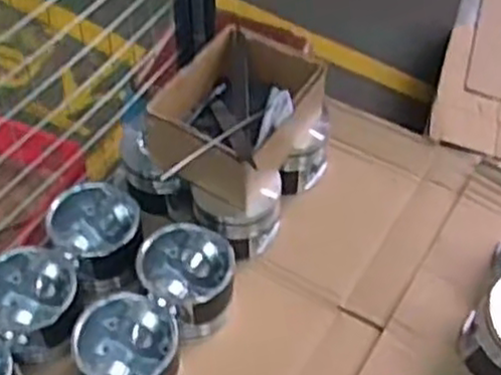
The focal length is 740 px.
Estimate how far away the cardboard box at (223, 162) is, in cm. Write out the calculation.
Endpoints: (288, 46), (205, 202)
Actual span ≈ 22.6 cm
Span in the image = √((288 − 205)² + (202 − 46)²) = 177 px
Depth = focal length × actual span / span in the image = 740 × 22.6 / 177 = 94.5 cm
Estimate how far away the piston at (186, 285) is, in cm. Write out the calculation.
Endpoints: (184, 223), (184, 339)
Actual span ≈ 14.2 cm
Span in the image = 339 − 223 = 116 px
Depth = focal length × actual span / span in the image = 740 × 14.2 / 116 = 90.6 cm
